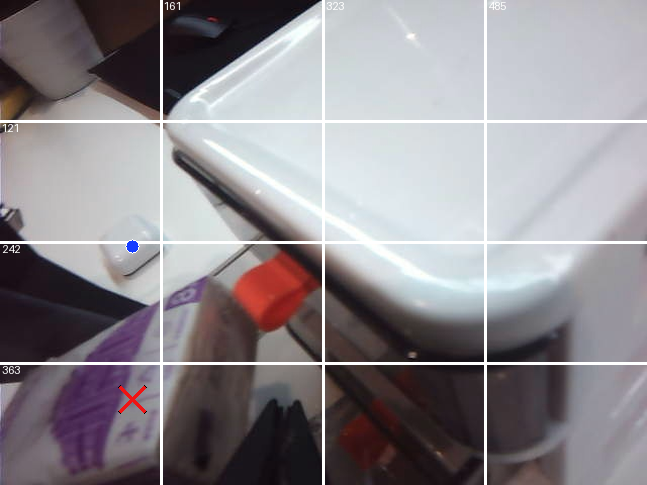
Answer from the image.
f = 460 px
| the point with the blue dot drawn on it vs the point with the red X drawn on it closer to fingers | the point with the red X drawn on it |
